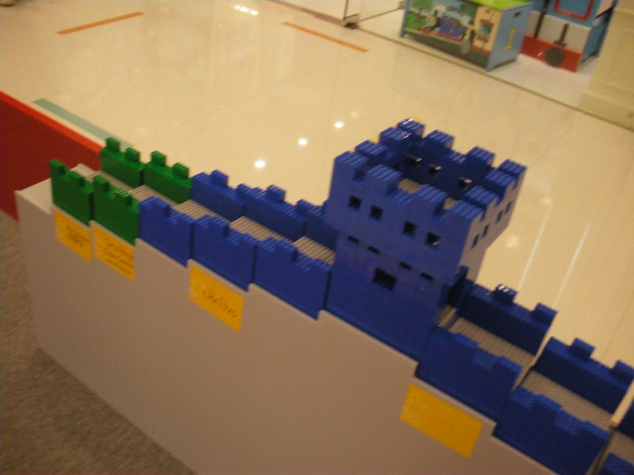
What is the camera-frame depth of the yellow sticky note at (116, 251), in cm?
124.5
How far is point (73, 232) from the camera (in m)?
1.312
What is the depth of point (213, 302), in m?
1.109
